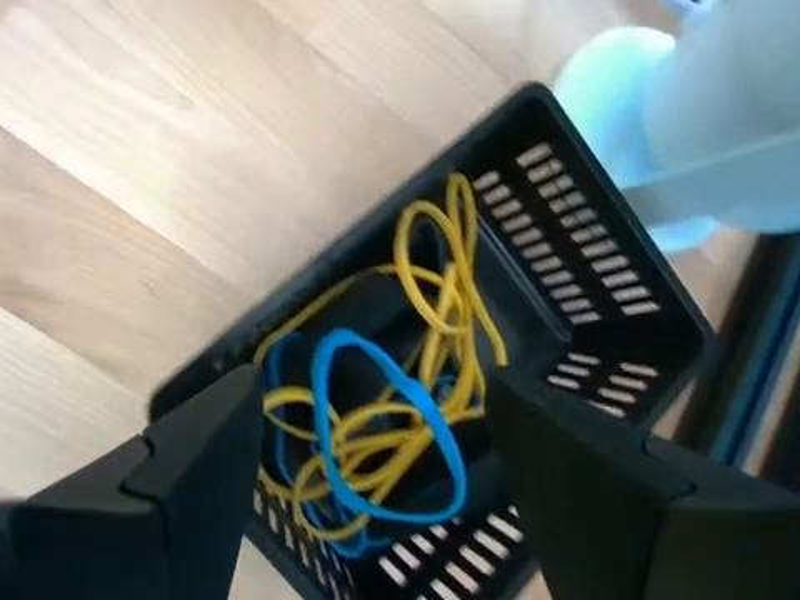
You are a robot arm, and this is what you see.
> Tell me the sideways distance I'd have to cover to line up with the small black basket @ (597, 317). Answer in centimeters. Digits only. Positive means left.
-9.4
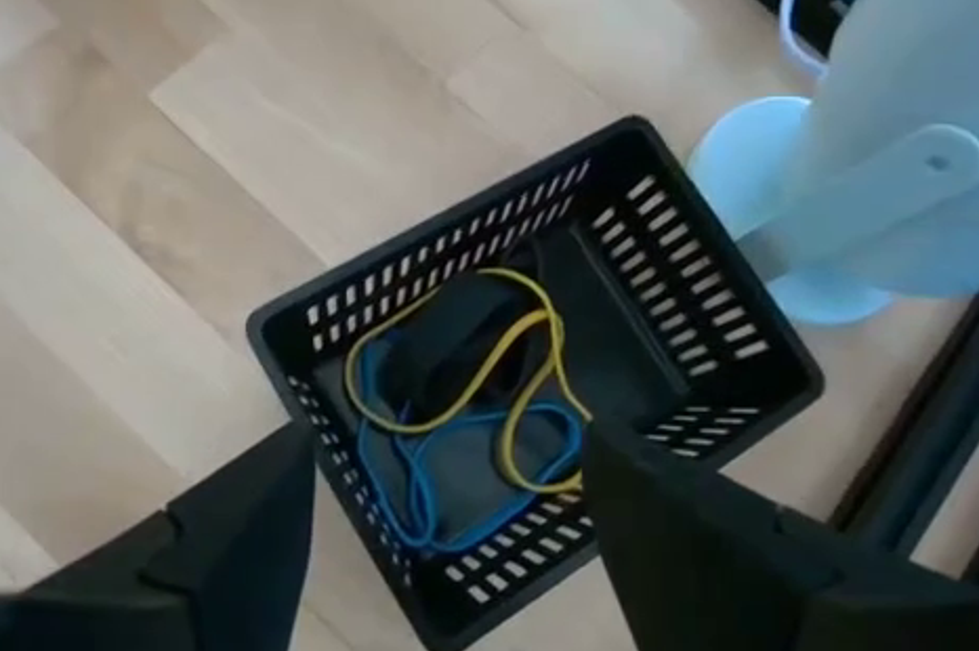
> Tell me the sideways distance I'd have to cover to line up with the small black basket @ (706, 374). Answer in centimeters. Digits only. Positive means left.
-10.8
